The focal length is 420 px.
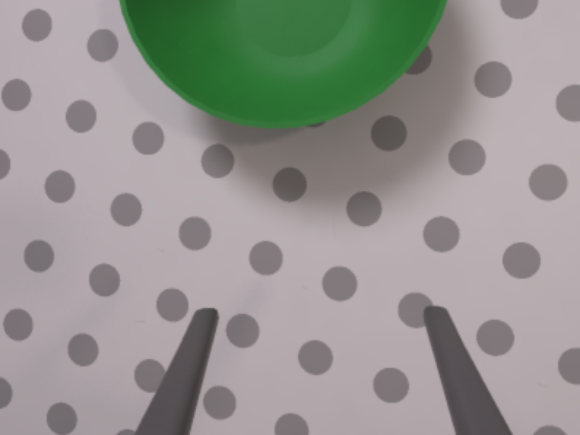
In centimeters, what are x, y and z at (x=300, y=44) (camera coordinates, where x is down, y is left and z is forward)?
(-10.5, -0.7, 24.2)

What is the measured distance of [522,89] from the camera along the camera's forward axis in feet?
0.744

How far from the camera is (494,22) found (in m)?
0.226

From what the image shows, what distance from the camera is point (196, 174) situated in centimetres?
26.3

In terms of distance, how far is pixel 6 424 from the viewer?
298 millimetres

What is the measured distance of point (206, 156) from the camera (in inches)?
10.29

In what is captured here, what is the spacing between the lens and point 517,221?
0.766 feet

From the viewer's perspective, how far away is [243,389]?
0.883ft

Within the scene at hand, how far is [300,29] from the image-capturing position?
9.50 inches

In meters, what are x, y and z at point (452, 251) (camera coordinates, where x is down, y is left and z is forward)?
(0.019, -0.096, 0.241)

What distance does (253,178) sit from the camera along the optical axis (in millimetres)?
257
